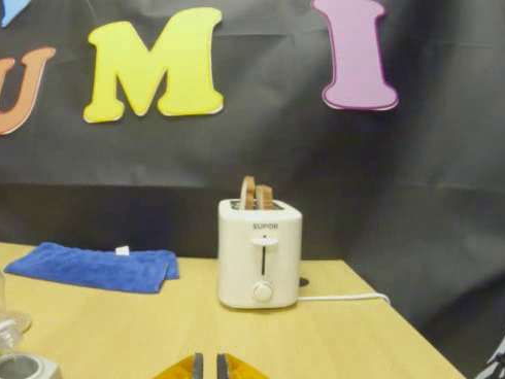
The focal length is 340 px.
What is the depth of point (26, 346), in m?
0.37
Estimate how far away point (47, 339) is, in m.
0.39
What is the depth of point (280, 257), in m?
0.48
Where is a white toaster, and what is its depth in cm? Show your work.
Location: (260, 230)
Opposite edges: (217, 253), (300, 255)
Size in pixels = sqrt((300 - 217)**2 + (255 - 253)**2) = 83 px
Actual size ~ 12.3 cm
Depth = focal length * actual size / size in pixels = 340 * 12.3 / 83 = 50.4 cm
